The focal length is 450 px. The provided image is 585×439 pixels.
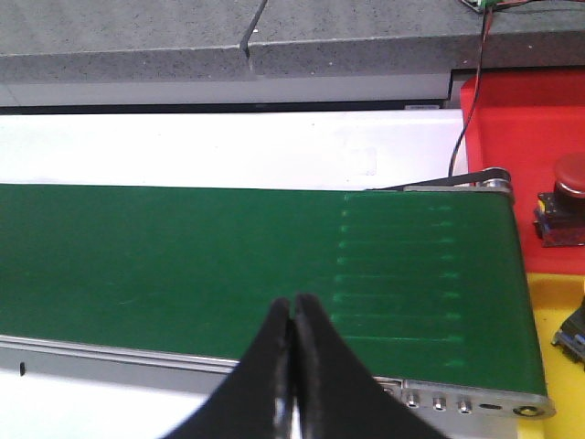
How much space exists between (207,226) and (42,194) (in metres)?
0.178

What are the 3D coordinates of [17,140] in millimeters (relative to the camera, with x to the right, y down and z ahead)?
(-371, -94, 620)

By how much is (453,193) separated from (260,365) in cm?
29.6

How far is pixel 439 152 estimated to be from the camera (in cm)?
47.4

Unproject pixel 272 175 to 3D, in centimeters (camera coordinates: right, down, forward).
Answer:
(-1.9, -3.7, 49.4)

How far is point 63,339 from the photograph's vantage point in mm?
315

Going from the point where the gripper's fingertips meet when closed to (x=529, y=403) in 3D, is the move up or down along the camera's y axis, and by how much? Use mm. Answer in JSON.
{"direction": "down", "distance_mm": 73}

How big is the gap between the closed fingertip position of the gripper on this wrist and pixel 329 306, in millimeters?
187

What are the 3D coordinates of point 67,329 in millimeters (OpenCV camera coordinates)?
(-157, 85, 320)

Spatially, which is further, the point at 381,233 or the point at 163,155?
the point at 163,155

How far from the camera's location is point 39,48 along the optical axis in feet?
1.863

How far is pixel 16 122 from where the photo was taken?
651 millimetres

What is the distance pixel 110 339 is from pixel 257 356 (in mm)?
261

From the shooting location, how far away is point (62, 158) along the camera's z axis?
0.575 m

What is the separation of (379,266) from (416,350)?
0.206ft

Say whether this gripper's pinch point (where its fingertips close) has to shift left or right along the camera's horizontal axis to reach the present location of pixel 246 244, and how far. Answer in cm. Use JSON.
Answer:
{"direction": "left", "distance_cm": 3.6}

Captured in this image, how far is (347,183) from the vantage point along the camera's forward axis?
1.532 feet

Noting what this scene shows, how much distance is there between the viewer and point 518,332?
26.7 cm

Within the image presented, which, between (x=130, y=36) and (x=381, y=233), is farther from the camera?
(x=130, y=36)

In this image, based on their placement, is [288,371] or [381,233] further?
[381,233]

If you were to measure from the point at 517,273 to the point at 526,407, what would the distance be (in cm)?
8.3

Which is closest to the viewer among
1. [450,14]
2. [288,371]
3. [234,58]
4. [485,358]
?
[288,371]

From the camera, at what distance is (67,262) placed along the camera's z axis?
36.2 centimetres

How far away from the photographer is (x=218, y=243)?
34.9 centimetres

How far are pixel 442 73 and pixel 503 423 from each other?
0.346 meters

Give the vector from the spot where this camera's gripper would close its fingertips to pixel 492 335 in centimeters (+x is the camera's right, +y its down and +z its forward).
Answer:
(11.7, 4.3, 15.3)

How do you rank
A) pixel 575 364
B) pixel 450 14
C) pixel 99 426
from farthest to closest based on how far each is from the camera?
pixel 450 14 > pixel 99 426 > pixel 575 364
